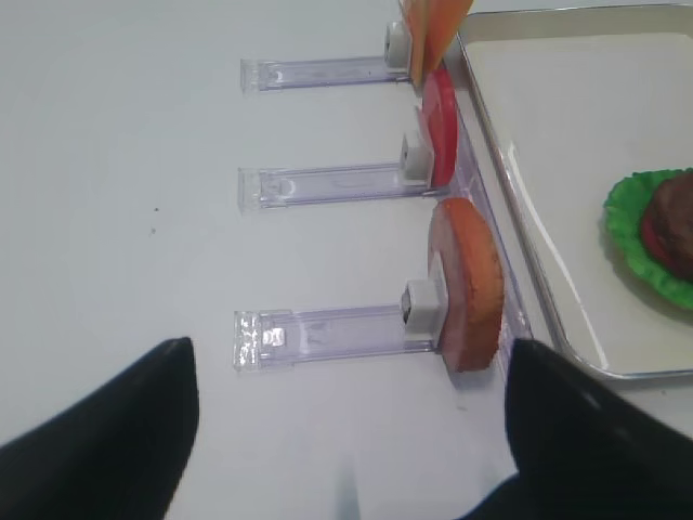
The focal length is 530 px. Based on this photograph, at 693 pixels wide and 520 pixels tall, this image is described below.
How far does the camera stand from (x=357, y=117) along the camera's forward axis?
0.46m

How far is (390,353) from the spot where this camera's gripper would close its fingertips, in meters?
0.22

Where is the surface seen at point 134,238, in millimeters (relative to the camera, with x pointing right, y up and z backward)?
(-155, -2, -388)

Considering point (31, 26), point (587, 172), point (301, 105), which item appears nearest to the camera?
point (587, 172)

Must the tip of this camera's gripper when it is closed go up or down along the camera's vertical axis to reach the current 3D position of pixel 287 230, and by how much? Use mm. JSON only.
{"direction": "up", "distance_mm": 32}

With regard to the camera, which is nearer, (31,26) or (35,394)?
(35,394)

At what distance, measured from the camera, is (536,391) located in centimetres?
10.6

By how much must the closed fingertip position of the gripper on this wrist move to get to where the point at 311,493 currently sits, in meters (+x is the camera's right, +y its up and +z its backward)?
(-0.021, -0.111, -0.169)

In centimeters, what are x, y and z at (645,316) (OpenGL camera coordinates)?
(19.5, -5.3, -35.0)

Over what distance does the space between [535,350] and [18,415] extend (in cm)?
32.1

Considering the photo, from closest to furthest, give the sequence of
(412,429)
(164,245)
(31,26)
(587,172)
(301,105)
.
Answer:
(412,429)
(164,245)
(587,172)
(301,105)
(31,26)

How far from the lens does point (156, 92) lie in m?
0.48

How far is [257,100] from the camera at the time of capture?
475 mm

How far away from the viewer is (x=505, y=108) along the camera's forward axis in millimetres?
467

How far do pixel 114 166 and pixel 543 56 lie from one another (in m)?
0.40

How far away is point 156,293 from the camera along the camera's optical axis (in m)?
0.36

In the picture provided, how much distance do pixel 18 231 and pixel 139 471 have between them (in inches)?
14.32

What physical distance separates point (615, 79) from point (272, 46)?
1.057 ft

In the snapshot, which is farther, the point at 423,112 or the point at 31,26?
the point at 31,26

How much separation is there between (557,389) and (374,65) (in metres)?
0.45

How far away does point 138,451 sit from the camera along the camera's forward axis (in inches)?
3.70

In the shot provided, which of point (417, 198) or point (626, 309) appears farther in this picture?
point (417, 198)

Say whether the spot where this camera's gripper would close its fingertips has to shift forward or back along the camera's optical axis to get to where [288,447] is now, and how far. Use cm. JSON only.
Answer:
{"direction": "forward", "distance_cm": 18.2}

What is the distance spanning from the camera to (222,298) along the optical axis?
1.178 ft

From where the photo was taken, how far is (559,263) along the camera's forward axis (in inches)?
14.72

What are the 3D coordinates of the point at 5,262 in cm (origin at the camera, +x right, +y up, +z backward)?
(-24.0, -1.9, -37.6)

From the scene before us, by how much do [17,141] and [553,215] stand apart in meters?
0.44
